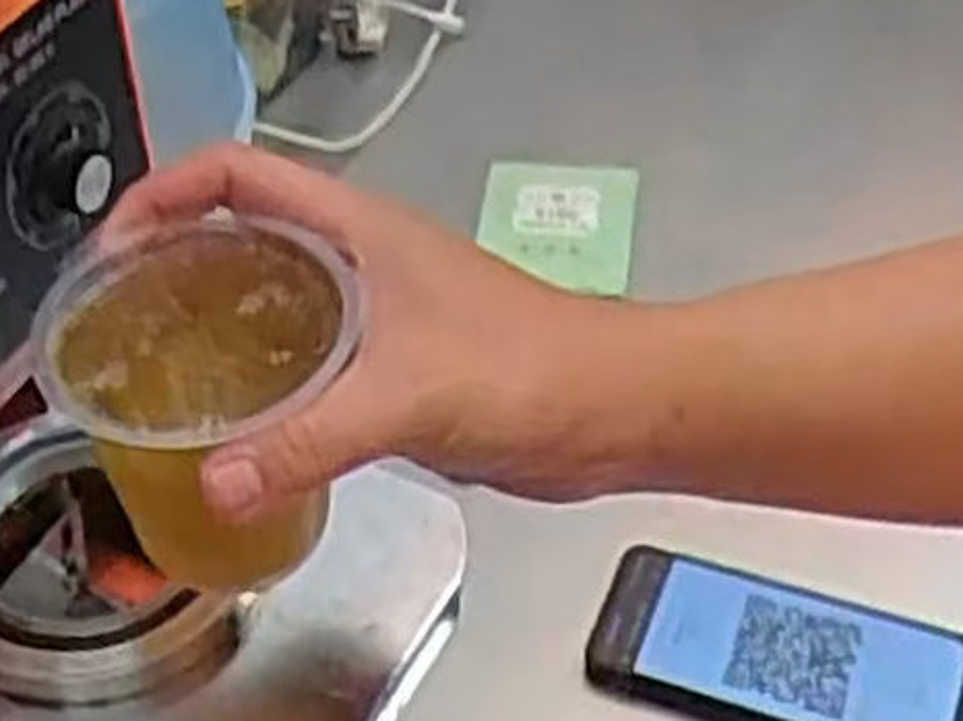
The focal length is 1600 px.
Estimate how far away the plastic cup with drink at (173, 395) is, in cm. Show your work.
Edge pixels: (213, 212), (213, 595)
Real size ≈ 11.4 cm
Size in pixels = 595 - 212 = 383 px
Distance = focal length * real size / size in pixels = 1600 * 11.4 / 383 = 47.6 cm
